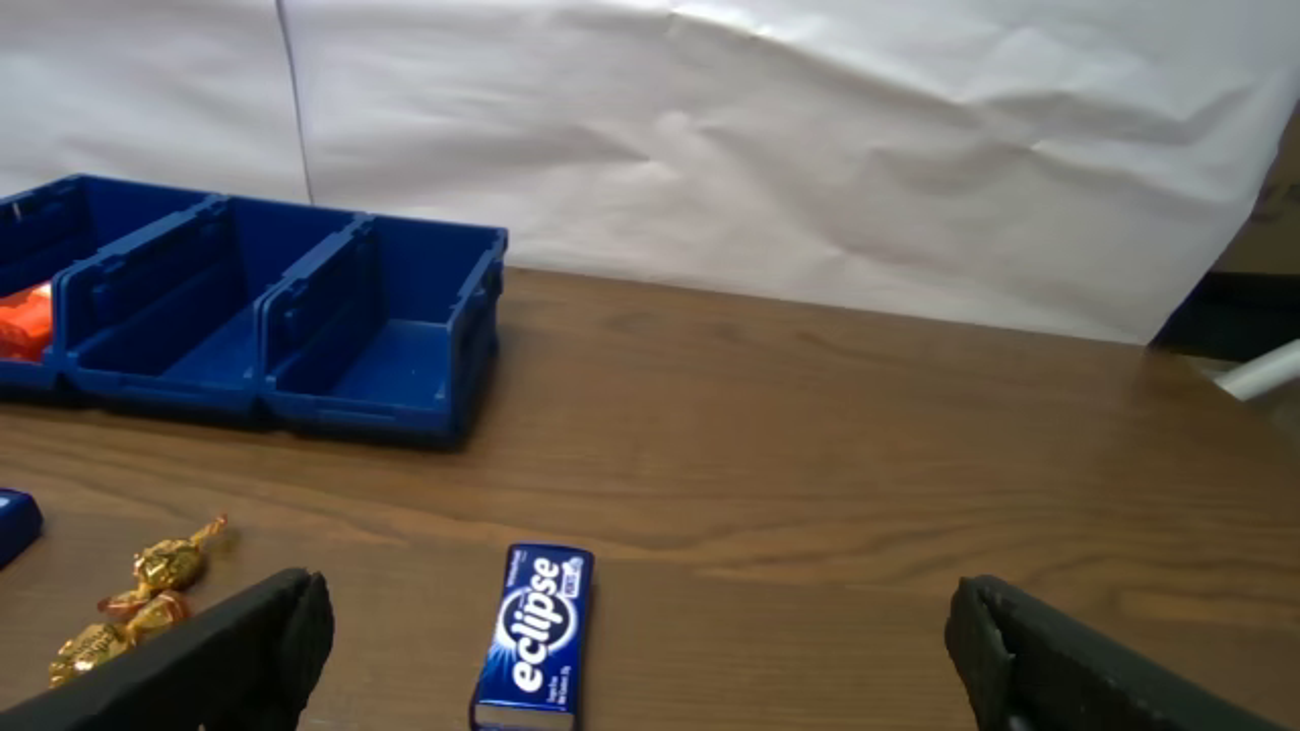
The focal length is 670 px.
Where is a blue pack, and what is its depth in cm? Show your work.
Position in the image: (525, 693)
Opposite edges: (494, 635), (581, 644)
Size in pixels = sqrt((581 - 494)**2 + (644 - 635)**2) = 87 px
True size ~ 3.4 cm
Depth = focal length * true size / size in pixels = 670 * 3.4 / 87 = 26.2 cm
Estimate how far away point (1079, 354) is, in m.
0.618
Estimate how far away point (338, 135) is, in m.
0.556
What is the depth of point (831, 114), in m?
0.546
